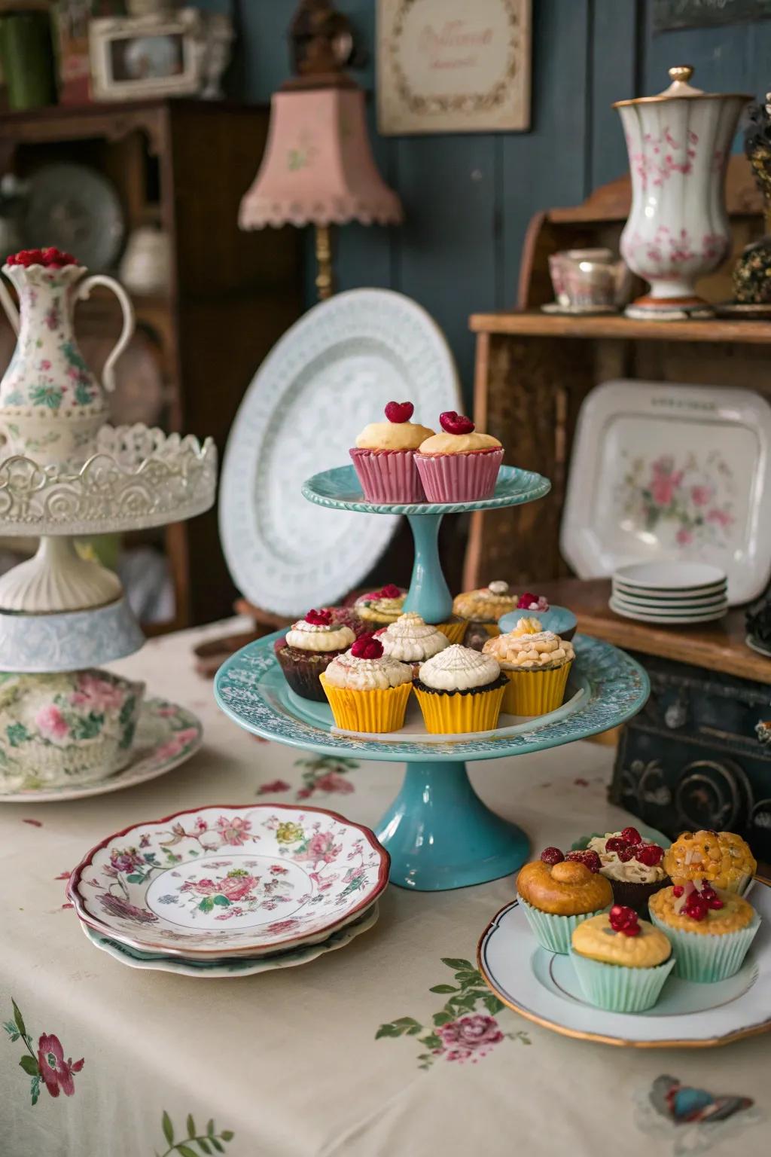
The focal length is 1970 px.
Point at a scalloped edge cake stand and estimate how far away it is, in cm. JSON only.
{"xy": [437, 783], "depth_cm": 147.5}
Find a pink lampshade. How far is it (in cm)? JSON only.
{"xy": [318, 164], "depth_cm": 212.7}
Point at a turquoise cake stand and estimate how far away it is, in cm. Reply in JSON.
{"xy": [437, 765], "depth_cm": 146.9}
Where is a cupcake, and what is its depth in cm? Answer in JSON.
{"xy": [621, 960], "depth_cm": 121.3}
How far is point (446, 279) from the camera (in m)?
2.231
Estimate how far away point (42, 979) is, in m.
1.325
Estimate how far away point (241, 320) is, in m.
2.408
